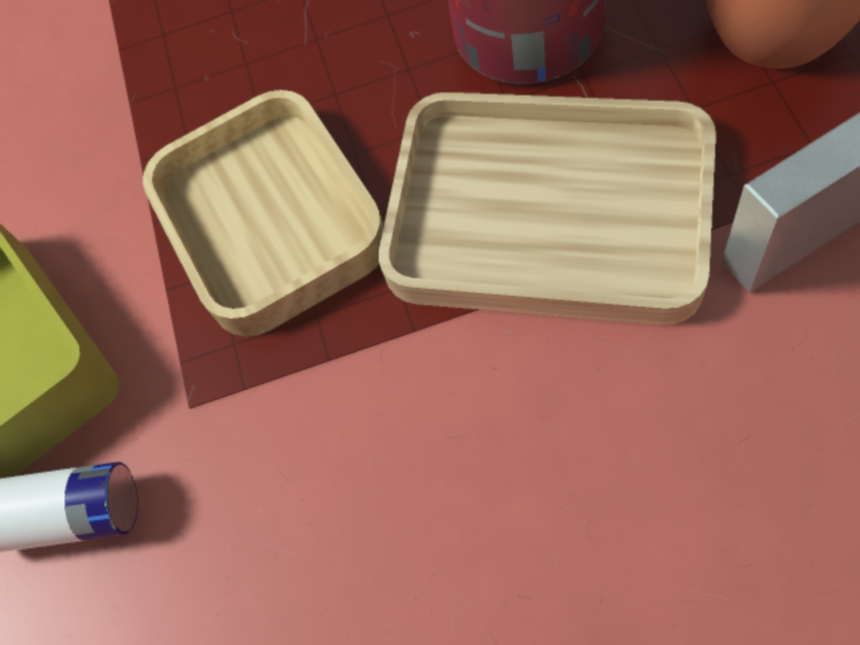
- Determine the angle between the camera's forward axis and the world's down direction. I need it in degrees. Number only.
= 26
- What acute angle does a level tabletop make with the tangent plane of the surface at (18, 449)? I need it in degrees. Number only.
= 90
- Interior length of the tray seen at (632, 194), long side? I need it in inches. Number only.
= 5
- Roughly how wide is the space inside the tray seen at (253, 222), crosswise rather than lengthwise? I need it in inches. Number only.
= 3
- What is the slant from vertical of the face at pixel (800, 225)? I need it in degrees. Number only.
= 0
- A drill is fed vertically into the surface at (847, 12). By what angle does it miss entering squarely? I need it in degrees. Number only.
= 85
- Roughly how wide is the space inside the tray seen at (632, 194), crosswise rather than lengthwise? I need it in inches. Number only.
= 3
